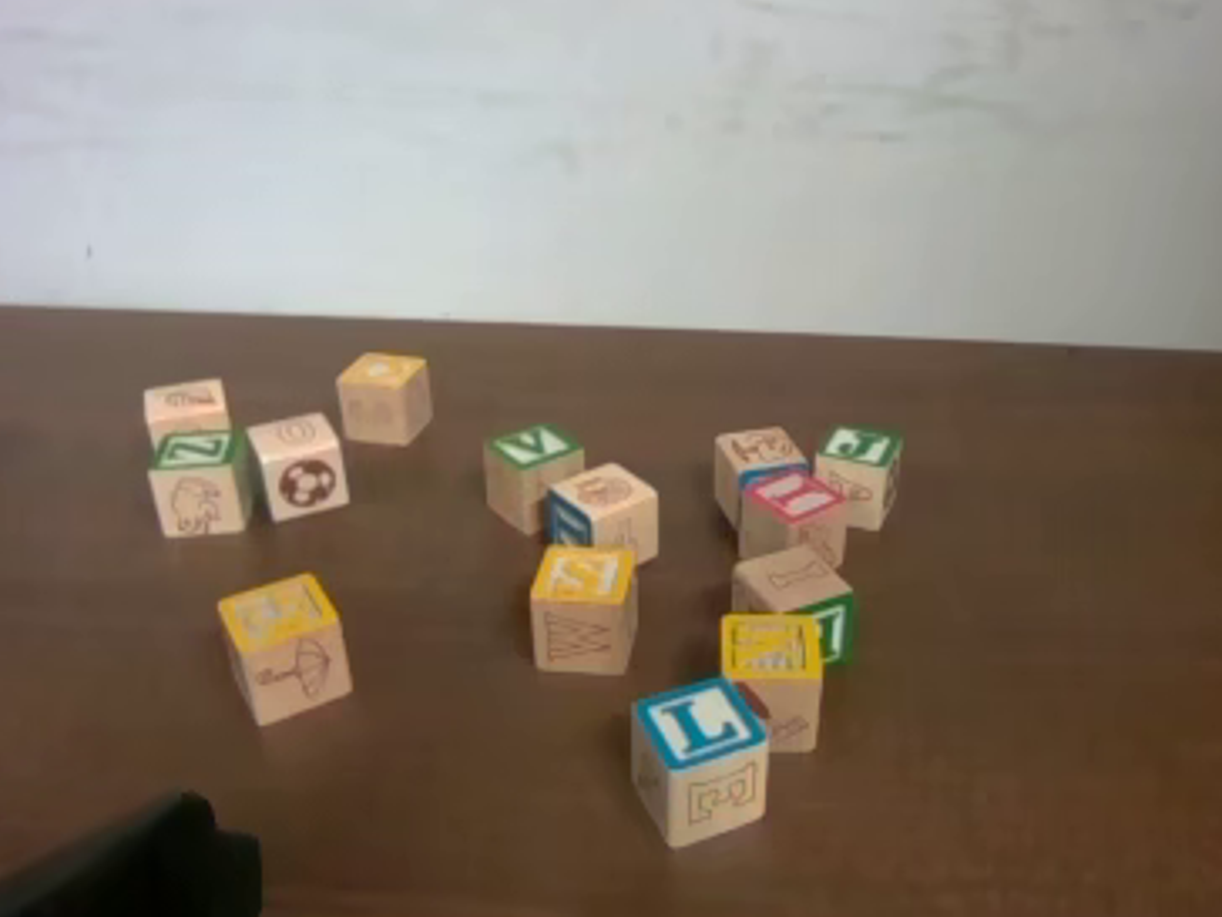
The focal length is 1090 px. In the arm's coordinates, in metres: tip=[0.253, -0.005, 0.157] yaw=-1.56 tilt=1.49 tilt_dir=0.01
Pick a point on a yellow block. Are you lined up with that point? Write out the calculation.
Yellow block: at (767, 643)
Spot straight below the gripper: below the picture
Offset right in the picture ≈ 0.004 m
Offset up in the picture ≈ 0.202 m
Picture right, in the arm's axes = (cos(yaw), sin(yaw)) = (cos(-1.56), sin(-1.56)) = (0.011, -1.000)
Picture up, in the arm's axes = (-sin(yaw), cos(yaw)) = (1.000, 0.011)
Move = offset right × picture right + offset up × picture up = 0.004 × (0.011, -1.000) + 0.202 × (1.000, 0.011) = (0.202, -0.002) m
New position = tip + move = (0.253, -0.005) + (0.202, -0.002) = (0.455, -0.007) m
Distance to move = √(0.202² + (-0.002)²) = 0.202 m
Lined up (within 0.02 m)? 0.202 ≥ 0.02, so no
